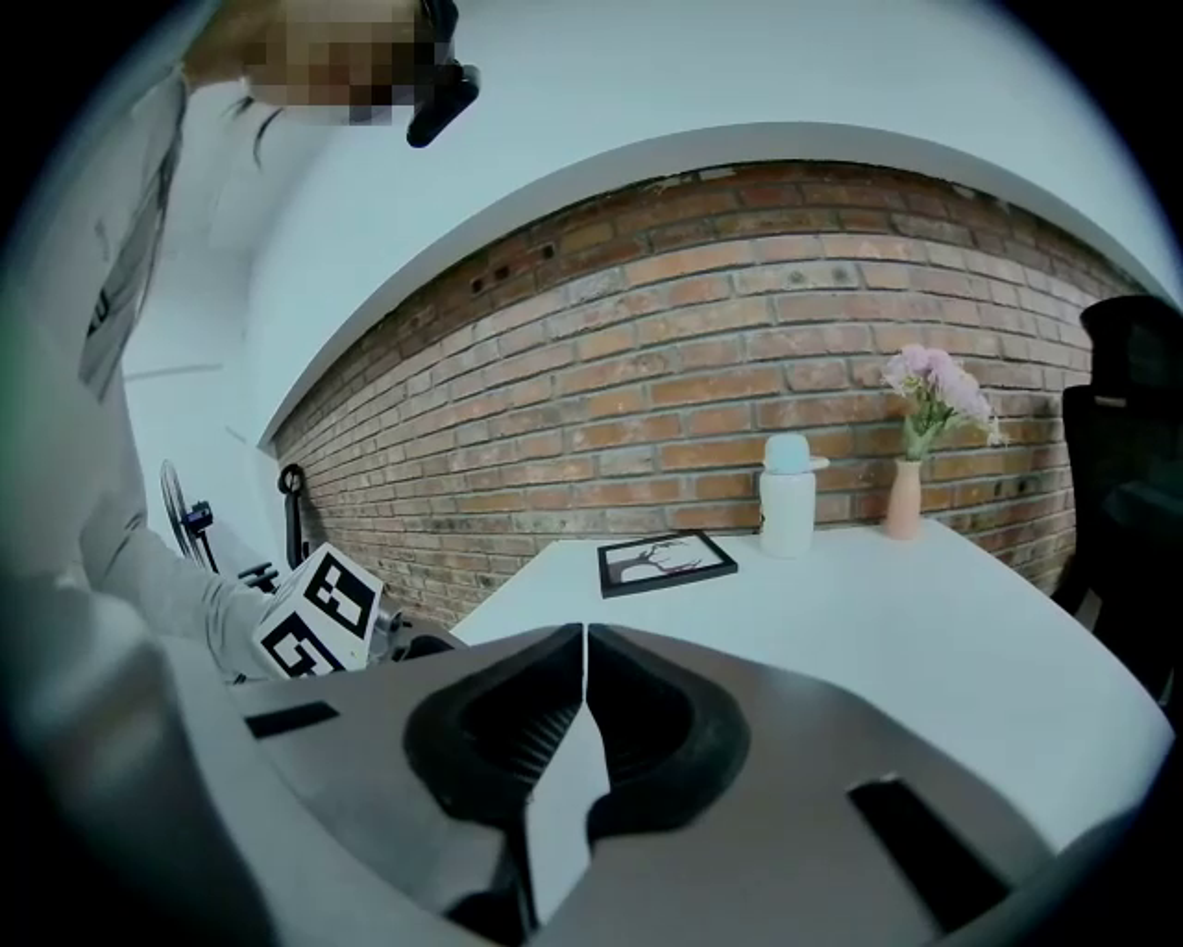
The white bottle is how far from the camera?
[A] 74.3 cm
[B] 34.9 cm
B

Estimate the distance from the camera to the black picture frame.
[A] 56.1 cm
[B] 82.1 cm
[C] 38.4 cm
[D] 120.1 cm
C

